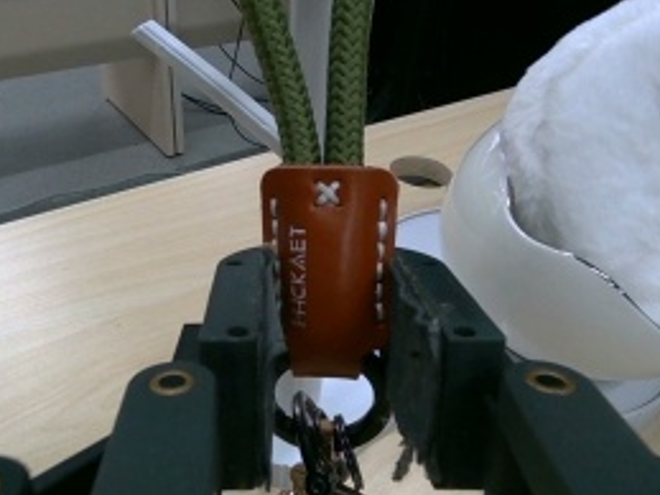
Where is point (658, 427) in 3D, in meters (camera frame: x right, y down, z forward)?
(0.151, 0.083, 0.267)

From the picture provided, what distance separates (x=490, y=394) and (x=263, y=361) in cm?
3.1

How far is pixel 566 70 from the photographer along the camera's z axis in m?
0.218

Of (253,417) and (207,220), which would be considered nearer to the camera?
(253,417)

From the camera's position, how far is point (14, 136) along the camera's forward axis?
1694mm

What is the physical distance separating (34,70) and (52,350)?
1.330 metres

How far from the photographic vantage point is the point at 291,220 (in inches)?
3.91

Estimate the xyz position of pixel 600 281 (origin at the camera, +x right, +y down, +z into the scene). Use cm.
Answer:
(9.6, 1.2, 20.7)

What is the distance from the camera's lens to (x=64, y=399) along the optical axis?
0.781 ft

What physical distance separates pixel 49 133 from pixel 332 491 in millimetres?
1923

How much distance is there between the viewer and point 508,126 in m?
0.229

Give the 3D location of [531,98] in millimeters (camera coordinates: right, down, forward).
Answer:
(77, -58, 222)

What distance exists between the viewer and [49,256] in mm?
316

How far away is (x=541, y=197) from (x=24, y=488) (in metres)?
0.205

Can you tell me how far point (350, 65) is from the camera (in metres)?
0.100

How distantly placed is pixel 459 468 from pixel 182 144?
173.7 centimetres

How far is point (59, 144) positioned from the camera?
5.546 feet

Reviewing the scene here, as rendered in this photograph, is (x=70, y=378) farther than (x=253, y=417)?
Yes

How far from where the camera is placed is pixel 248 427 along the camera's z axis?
2.97 inches

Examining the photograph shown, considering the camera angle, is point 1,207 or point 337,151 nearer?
point 337,151

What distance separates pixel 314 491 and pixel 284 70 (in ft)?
0.241

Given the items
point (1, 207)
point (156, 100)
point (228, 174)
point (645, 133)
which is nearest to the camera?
point (645, 133)

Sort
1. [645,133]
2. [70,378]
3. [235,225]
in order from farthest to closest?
[235,225] → [70,378] → [645,133]
